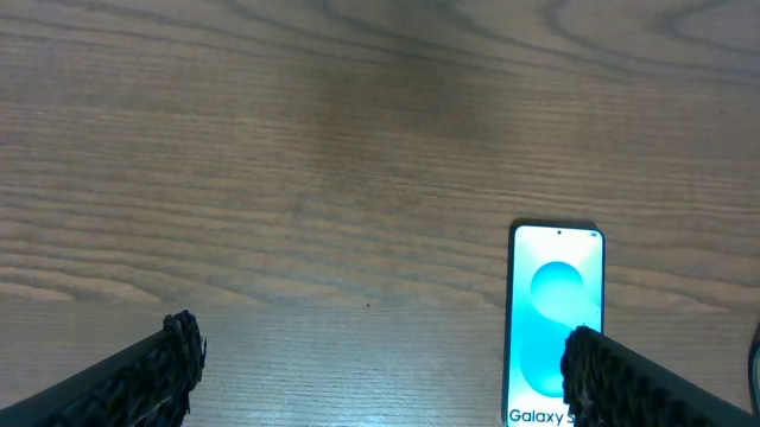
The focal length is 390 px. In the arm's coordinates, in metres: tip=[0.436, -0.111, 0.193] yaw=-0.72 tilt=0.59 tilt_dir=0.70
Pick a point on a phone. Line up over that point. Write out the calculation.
Phone: pixel (555, 272)
Going straight down, the gripper lands at: (353, 290)
Gap right in the picture ≈ 0.155 m
Gap up in the picture ≈ 0.015 m
Picture right, in the arm's axes = (cos(yaw), sin(yaw)) = (cos(-0.72), sin(-0.72)) = (0.752, -0.659)
Picture up, in the arm's axes = (-sin(yaw), cos(yaw)) = (0.659, 0.752)
Move = gap right × picture right + gap up × picture up = 0.155 × (0.752, -0.659) + 0.015 × (0.659, 0.752) = (0.126, -0.091) m
Goal = tip + move = (0.436, -0.111) + (0.126, -0.091) = (0.562, -0.202) m
Distance to move = √(0.126² + (-0.091)²) = 0.155 m
Lined up before moving (within 0.02 m)? 0.155 ≥ 0.02, so no
